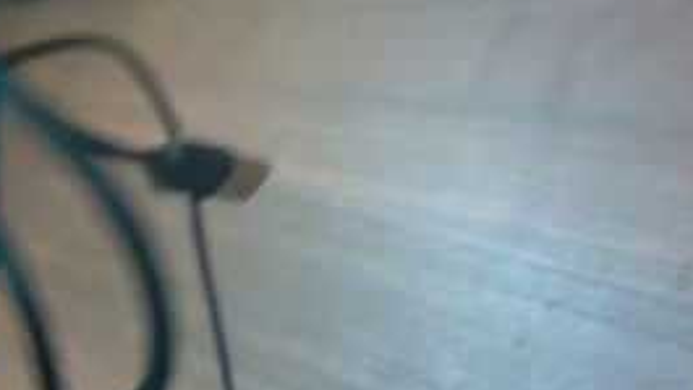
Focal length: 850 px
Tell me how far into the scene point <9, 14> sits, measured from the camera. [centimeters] 76.4
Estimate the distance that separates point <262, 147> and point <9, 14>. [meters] 0.457
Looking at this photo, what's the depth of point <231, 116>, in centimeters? 46.2
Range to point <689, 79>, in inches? 12.2
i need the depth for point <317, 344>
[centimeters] 35.7
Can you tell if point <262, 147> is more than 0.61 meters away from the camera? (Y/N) N
